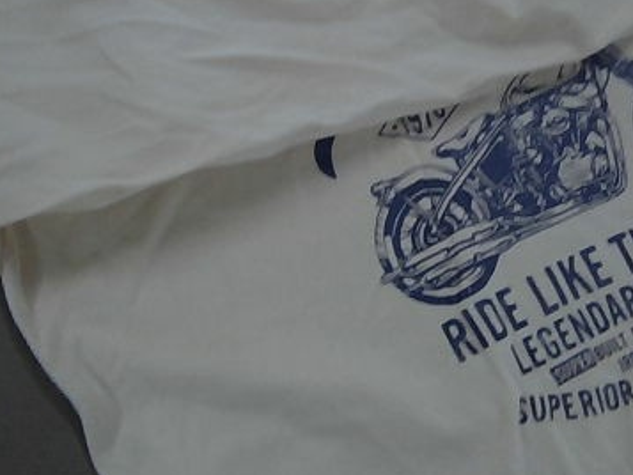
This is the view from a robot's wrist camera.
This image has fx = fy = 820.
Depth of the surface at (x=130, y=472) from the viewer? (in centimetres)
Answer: I'd say 29.1 cm.
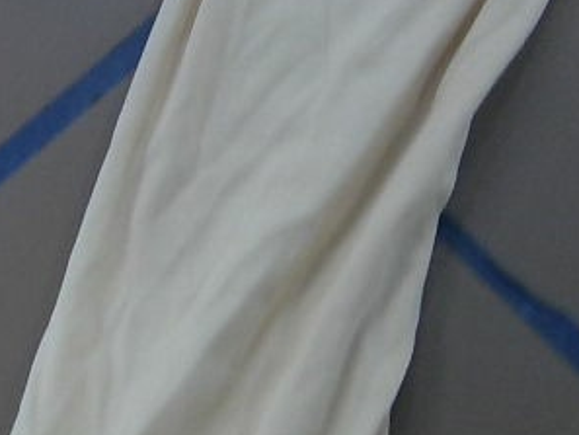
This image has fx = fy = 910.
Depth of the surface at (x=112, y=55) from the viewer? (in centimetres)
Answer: I'd say 28.4 cm.
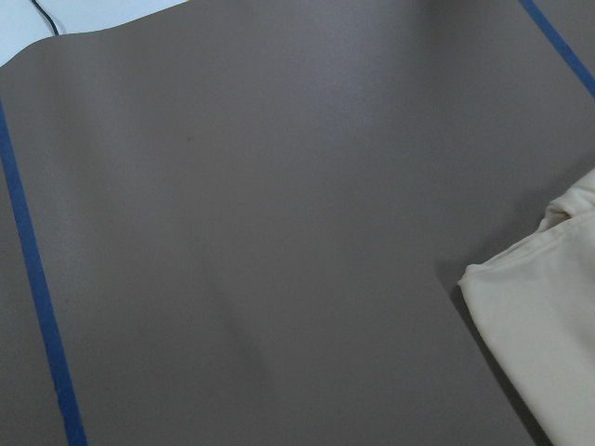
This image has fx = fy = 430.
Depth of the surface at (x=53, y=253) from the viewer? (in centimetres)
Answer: I'd say 27.9 cm.
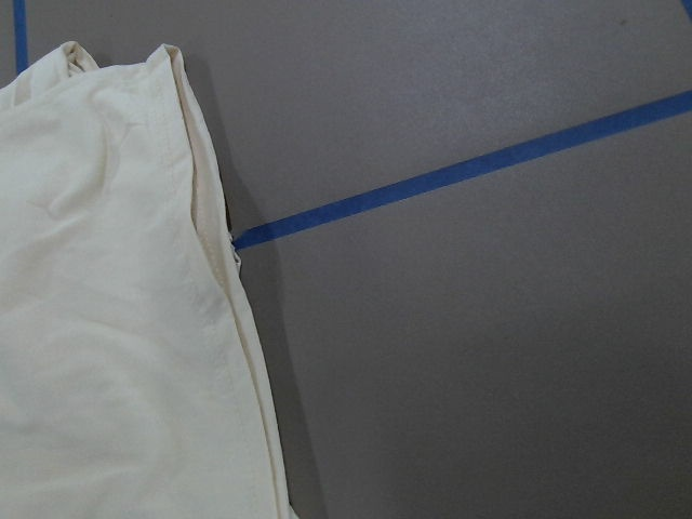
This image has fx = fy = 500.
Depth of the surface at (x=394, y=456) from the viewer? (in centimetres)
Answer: I'd say 23.5 cm.
